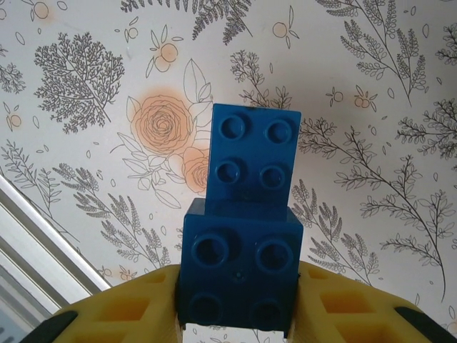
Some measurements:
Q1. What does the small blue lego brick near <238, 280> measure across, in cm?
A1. about 3.3 centimetres

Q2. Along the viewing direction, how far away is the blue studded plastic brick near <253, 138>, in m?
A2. about 0.093 metres

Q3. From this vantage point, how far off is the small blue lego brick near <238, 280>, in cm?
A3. about 7.9 centimetres

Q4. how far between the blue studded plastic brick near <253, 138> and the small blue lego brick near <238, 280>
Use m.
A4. about 0.044 metres

